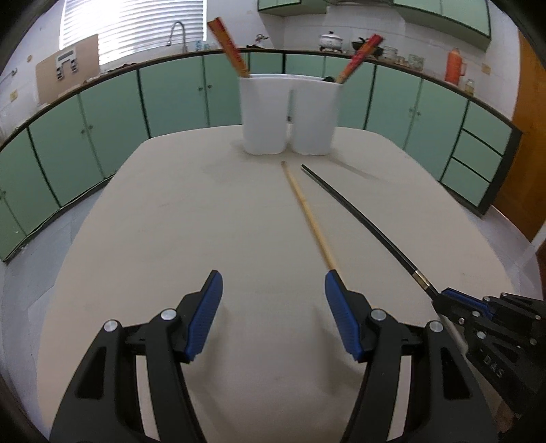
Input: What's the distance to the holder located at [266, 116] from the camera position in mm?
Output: Roughly 271 millimeters.
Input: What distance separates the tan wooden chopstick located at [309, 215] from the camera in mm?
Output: Approximately 214 millimeters.
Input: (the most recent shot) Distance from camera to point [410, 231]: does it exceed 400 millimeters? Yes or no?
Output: No.
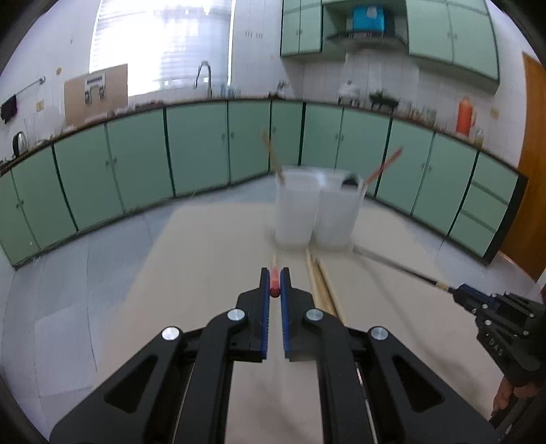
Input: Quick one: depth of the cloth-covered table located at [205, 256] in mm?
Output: Looks like 350 millimeters.
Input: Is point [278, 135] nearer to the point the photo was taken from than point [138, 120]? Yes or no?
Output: No.
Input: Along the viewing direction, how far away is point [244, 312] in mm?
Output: Maybe 81 millimeters.
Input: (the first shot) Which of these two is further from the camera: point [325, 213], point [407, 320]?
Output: Point [325, 213].
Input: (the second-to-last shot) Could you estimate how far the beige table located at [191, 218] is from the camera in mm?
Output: The depth is 212 millimeters.
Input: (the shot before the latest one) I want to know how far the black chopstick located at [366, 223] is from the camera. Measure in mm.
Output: It's roughly 209 millimeters from the lens.
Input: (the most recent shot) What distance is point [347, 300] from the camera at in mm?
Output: Depth: 283 millimeters.
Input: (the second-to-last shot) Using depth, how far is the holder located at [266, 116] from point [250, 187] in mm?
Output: About 110 millimeters apart.
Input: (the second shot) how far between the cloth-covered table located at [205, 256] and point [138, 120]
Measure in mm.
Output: Estimated: 1305 millimeters.
